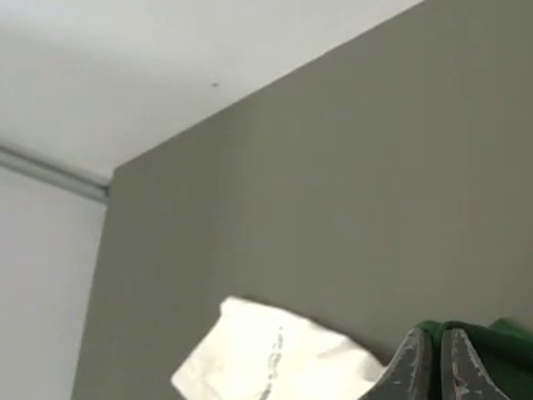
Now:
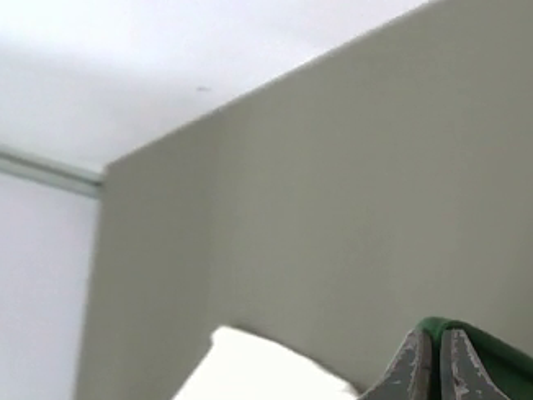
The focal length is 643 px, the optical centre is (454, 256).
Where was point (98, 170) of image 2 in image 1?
[107, 174]
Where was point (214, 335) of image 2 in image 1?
[223, 306]
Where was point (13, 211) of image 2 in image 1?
[24, 209]
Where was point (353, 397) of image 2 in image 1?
[359, 349]
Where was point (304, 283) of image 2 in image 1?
[311, 252]
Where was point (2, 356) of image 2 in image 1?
[5, 348]
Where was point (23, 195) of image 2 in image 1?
[34, 194]
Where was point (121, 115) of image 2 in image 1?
[136, 112]
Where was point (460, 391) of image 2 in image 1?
on the gripper
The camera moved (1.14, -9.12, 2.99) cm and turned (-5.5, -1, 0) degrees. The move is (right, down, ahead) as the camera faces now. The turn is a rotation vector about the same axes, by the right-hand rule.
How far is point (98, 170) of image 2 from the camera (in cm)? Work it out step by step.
Match in image 1: (107, 174)
Lens distortion: small
Without the rotation = (107, 174) rotated by (5.5, 1, 0) degrees = (116, 111)
Shift in y = 111 − 170 = -59 px
Pixels from centre = 111 − 256 = -145 px
Depth = (focal length × move down − pixels from centre × move ahead) ÷ shift = (643 × (-9.12) − (-145) × 2.99) ÷ (-59) = (-5864.16 − (-433.55)) ÷ (-59) = -5430.61 ÷ (-59) = 92.0 cm
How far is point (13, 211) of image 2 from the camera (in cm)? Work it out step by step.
Match in image 1: (24, 209)
Lens distortion: too large to triangulate
Depth by eye ≈ 87.3 cm
